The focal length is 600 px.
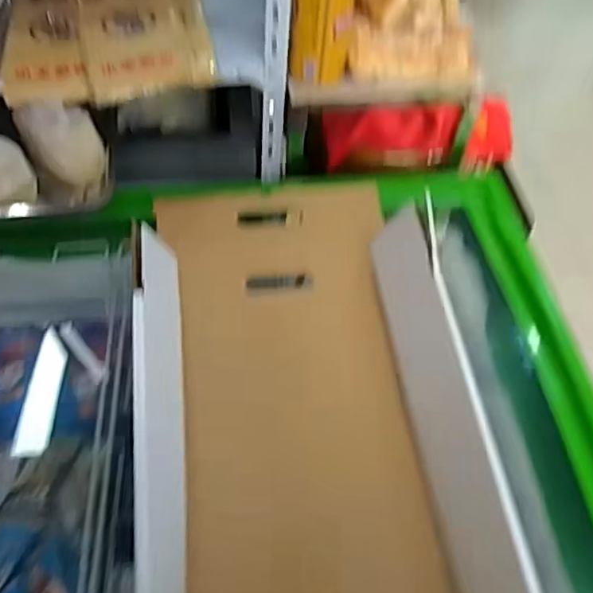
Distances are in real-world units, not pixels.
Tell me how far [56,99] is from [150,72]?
5.80 inches

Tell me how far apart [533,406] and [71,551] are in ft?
2.13

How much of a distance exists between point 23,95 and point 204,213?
30.8cm

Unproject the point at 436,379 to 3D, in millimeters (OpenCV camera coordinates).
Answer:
(153, 86, 727)

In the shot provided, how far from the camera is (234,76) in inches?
33.91

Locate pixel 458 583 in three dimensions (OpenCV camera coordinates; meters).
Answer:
(0.155, 0.279, 0.667)

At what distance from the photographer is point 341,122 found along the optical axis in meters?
1.07

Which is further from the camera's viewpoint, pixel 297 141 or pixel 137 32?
pixel 297 141

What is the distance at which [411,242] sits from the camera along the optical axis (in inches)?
29.80

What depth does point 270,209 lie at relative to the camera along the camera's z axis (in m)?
0.88

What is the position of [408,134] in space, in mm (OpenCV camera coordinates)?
(194, -301, 1085)

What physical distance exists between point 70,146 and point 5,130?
101 mm

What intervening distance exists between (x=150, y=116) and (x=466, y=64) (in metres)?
0.72

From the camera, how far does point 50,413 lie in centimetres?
100.7

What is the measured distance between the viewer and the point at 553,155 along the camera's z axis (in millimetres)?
2572

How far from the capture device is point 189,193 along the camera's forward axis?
0.87m

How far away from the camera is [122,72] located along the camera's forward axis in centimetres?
80.0

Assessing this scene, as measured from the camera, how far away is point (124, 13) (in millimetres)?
858

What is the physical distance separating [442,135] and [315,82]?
0.32m
